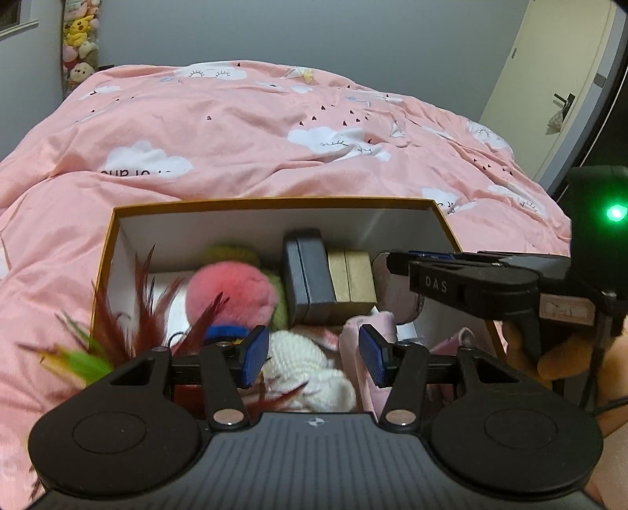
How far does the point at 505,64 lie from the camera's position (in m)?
1.674

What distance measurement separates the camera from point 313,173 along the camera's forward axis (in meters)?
0.414

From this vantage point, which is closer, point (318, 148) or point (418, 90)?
point (318, 148)

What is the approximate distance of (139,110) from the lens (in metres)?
0.361

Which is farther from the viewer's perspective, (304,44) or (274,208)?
(304,44)

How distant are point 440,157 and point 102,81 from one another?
108.0cm

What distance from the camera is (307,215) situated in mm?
250

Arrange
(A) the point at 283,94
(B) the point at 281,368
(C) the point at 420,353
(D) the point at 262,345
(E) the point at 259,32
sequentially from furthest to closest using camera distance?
1. (E) the point at 259,32
2. (A) the point at 283,94
3. (B) the point at 281,368
4. (D) the point at 262,345
5. (C) the point at 420,353

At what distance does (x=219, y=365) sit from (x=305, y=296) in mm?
144

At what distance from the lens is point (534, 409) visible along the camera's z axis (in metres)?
0.050

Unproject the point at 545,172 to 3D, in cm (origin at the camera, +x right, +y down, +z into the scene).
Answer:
(167.0, -65.1, 156.9)

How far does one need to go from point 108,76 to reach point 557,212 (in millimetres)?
1468

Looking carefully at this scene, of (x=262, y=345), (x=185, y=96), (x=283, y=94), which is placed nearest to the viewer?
(x=262, y=345)

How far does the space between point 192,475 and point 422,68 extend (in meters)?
2.408

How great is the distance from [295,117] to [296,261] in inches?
16.64

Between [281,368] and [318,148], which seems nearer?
[281,368]

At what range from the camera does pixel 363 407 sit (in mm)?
190

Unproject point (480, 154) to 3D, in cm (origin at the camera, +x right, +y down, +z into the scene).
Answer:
(50.6, -33.2, 75.5)

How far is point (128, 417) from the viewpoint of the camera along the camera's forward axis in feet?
0.170

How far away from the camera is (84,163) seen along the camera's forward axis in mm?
308

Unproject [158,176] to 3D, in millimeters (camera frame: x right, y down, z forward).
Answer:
(-214, -117, 347)

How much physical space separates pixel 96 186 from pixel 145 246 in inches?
6.45

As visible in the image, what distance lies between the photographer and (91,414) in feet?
0.159
